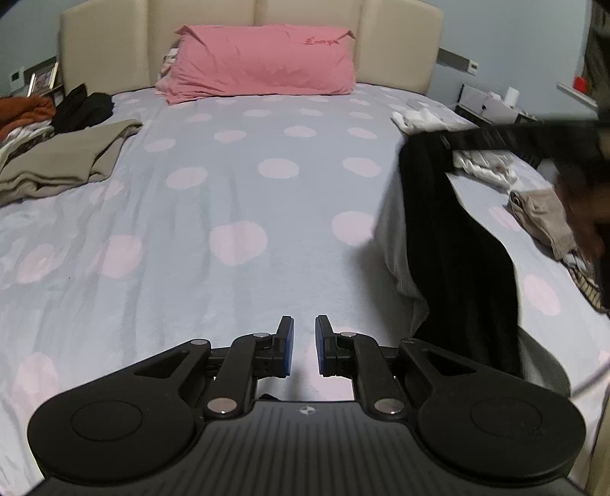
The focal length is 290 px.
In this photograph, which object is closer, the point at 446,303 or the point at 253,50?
the point at 446,303

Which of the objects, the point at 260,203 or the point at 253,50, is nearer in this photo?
the point at 260,203

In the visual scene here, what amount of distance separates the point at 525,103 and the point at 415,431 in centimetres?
202.6

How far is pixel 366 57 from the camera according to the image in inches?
42.50

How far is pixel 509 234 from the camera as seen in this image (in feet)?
1.25

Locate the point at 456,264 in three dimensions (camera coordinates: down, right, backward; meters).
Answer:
(0.006, 0.091, -0.154)

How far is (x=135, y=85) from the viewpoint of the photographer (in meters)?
0.93

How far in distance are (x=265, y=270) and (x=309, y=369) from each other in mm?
112

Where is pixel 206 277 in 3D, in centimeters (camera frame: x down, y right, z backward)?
(2.3, -9.9, -26.9)

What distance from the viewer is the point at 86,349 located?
0.19m

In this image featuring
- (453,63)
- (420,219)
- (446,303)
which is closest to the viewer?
(446,303)

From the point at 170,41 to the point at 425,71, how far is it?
1.25 m

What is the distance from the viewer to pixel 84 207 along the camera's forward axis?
338 mm

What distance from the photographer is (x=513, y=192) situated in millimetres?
414

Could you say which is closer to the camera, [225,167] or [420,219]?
[420,219]

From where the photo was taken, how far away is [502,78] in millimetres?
1281

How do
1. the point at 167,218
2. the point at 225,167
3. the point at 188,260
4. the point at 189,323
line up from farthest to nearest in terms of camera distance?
the point at 225,167 > the point at 167,218 > the point at 188,260 > the point at 189,323

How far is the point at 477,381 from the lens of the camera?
61 mm

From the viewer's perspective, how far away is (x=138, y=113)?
2.193 feet

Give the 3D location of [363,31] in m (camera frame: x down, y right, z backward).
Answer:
(-1.018, 0.263, -0.978)

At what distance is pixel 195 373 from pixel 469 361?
3.35 inches

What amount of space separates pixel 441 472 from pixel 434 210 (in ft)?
0.53

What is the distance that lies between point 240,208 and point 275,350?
0.28 meters
